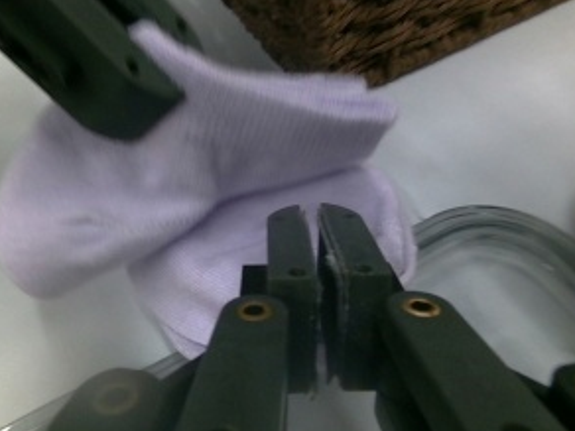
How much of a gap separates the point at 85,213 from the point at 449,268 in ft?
0.325

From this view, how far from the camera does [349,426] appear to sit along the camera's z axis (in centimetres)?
10.6

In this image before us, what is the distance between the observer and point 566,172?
14.1cm

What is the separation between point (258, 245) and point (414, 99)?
0.098 meters

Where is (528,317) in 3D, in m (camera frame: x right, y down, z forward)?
(0.065, 0.028, 0.117)

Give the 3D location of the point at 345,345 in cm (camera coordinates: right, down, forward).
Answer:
(0.9, 2.1, 6.9)

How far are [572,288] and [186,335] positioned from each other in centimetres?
10.4

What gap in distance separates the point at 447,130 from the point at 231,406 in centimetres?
13.6

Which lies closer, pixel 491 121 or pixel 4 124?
pixel 491 121

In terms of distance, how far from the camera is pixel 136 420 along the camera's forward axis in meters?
0.046

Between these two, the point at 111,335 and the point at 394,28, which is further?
the point at 394,28

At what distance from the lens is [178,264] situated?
10.0 centimetres

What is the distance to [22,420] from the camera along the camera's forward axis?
11.0 cm

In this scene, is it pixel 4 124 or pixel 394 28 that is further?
pixel 4 124

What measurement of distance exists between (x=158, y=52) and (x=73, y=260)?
0.049m

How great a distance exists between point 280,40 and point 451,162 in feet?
0.258

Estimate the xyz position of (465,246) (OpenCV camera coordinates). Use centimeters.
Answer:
(5.3, 0.9, 12.9)

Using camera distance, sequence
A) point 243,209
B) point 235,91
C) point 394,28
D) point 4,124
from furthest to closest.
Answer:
point 4,124
point 394,28
point 243,209
point 235,91

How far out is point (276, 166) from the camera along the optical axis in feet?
0.326

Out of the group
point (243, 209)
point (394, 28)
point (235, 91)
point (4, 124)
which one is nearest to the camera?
point (235, 91)

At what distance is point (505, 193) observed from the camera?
0.139m

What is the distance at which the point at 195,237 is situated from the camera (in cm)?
10.3

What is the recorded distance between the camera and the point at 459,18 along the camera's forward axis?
16.5cm
